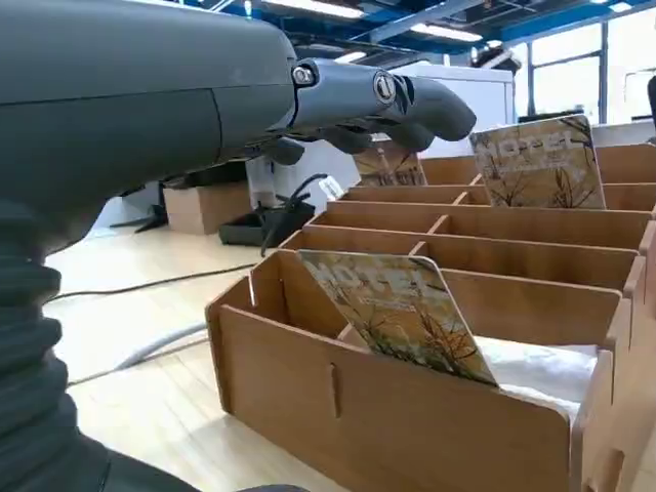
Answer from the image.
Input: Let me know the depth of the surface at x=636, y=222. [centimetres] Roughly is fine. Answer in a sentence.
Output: From the viewpoint of this photo, the surface at x=636, y=222 is 18 centimeters away.
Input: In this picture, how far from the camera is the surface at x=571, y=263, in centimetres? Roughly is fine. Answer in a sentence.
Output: From where the picture was taken, the surface at x=571, y=263 is about 18 centimeters away.
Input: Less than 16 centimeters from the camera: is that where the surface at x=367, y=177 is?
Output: No.
